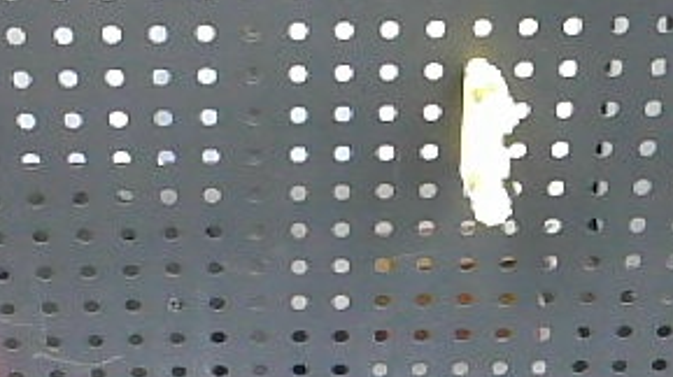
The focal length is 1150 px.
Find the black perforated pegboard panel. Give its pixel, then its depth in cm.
(103, 157), 40.8 cm
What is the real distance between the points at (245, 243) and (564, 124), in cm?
12.4
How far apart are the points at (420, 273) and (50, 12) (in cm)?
16.6
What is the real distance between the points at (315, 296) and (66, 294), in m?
0.094
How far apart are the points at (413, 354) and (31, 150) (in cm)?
16.6
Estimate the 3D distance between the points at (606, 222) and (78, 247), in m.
0.197
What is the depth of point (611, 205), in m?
0.424
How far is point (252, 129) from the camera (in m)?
0.407
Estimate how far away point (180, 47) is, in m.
0.391
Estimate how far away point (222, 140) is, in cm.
40.8
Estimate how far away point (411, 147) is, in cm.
41.2
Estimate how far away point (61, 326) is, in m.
0.438
